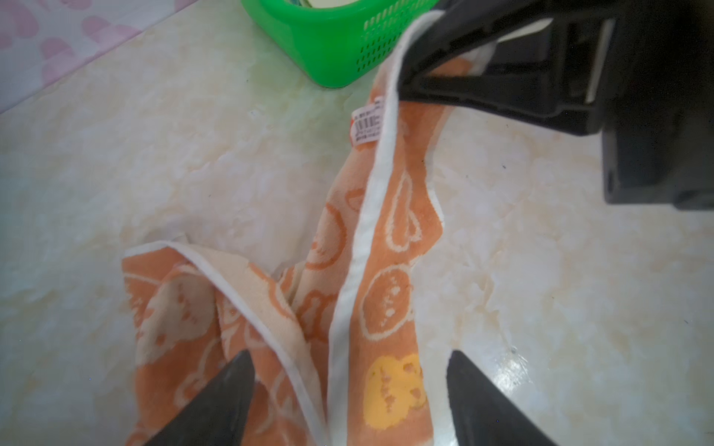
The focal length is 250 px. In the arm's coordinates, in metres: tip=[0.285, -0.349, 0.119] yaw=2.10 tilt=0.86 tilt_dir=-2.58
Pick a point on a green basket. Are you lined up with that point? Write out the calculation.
Green basket: pixel (338, 42)
Going straight down, the gripper lands at: (349, 355)
Offset right in the image ≈ -0.008 m
Offset up in the image ≈ 0.232 m
Image right, in the arm's axes = (cos(yaw), sin(yaw)) = (cos(2.10), sin(2.10)) = (-0.505, 0.863)
Image up, in the arm's axes = (-sin(yaw), cos(yaw)) = (-0.863, -0.505)
Move = offset right · image right + offset up · image up = -0.008 · (-0.505, 0.863) + 0.232 · (-0.863, -0.505) = (-0.196, -0.124) m
New position = tip + move = (0.285, -0.349) + (-0.196, -0.124) = (0.089, -0.473) m
Distance to move = √((-0.196)² + (-0.124)²) = 0.232 m
Lined up (within 0.02 m)? 0.232 ≥ 0.02, so no
